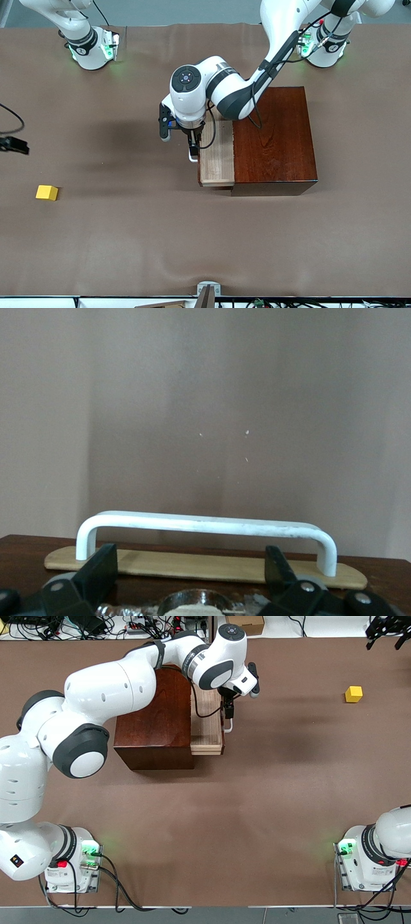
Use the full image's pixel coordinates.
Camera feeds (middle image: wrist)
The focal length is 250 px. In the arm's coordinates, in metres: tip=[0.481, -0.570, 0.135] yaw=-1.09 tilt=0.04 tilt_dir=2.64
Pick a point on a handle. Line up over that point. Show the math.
Handle: pixel (206, 524)
Where the gripper would land: (203, 502)
Gap right in the image ≈ 0.010 m
Gap up in the image ≈ 0.021 m, ignoring height (the point only appears below the landing spot because of the viewpoint)
Image right, in the arm's axes = (cos(yaw), sin(yaw)) = (cos(-1.09), sin(-1.09)) = (0.462, -0.887)
Image up, in the arm's axes = (-sin(yaw), cos(yaw)) = (0.887, 0.462)
Move = gap right × image right + gap up × image up = 0.010 × (0.462, -0.887) + 0.021 × (0.887, 0.462) = (0.023, 0.001) m
Target = tip + move = (0.481, -0.570) + (0.023, 0.001) = (0.504, -0.569) m
Distance to move = √(0.023² + 0.001²) = 0.023 m
Lined up before moving (within 0.02 m)? 0.023 ≥ 0.02, so no
